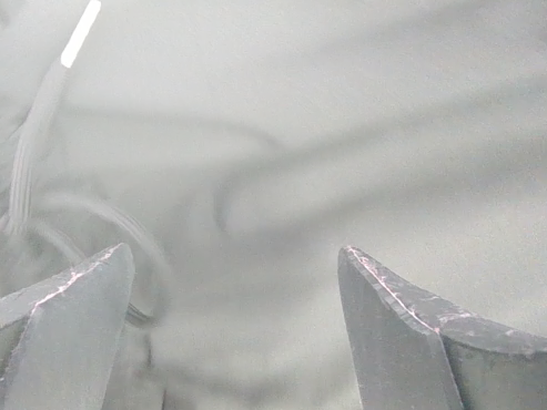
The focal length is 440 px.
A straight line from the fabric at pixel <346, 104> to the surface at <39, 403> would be 16.1 cm long.
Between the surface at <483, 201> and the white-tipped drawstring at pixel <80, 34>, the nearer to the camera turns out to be the white-tipped drawstring at pixel <80, 34>.
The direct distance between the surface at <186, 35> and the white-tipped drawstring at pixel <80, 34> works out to 4.0 cm.
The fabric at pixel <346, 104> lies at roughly 19.6 cm from the camera.
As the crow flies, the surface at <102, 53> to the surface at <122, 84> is 1.4 cm.
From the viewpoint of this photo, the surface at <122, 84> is 17.1 cm away.
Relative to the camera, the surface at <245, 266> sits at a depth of 21.2 cm.
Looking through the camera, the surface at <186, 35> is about 17.1 cm away.
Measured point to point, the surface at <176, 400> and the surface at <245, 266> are 8.6 cm apart.
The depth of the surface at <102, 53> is 16.6 cm.
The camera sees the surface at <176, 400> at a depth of 22.9 cm.
